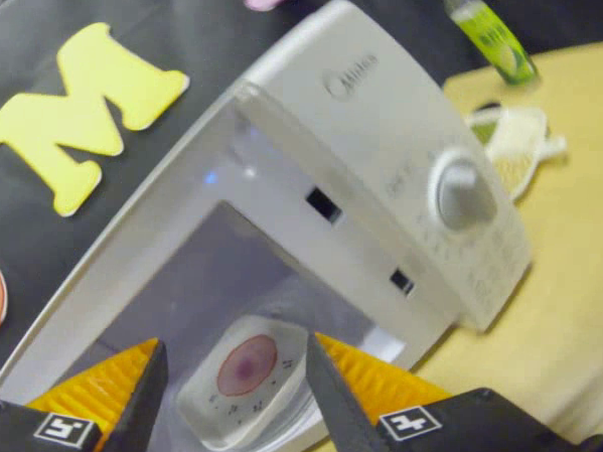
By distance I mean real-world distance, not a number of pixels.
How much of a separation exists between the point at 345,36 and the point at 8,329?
0.720 meters

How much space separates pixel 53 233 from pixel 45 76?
1.186ft

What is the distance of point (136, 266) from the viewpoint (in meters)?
0.141

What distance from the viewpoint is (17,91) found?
1.261 ft

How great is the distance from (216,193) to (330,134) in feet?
0.202

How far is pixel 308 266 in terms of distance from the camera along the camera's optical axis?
0.176 metres

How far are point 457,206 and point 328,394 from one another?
12.3 cm

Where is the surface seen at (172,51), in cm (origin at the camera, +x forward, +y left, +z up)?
(49.5, 22.6, 38.3)

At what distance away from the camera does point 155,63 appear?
488 millimetres

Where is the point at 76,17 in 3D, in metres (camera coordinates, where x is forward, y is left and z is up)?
(0.406, 0.435, 0.507)

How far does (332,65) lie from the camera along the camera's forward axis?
12.9 cm

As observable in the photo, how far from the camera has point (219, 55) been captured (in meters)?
0.525

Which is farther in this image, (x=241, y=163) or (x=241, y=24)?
(x=241, y=24)

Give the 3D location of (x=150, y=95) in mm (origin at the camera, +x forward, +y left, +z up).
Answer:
(493, 264, 274)

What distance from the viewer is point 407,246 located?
16.5 cm

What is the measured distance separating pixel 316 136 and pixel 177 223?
3.11 inches

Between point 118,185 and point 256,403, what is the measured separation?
1.483 ft

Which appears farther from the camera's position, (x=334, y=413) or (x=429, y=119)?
(x=429, y=119)

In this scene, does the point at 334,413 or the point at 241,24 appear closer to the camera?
the point at 334,413

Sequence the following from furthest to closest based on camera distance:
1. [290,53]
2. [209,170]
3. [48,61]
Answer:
[48,61]
[209,170]
[290,53]

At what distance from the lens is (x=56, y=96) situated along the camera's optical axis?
42.4 cm

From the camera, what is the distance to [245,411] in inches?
9.76

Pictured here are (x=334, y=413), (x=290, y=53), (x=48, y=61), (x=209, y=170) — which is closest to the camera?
(x=334, y=413)
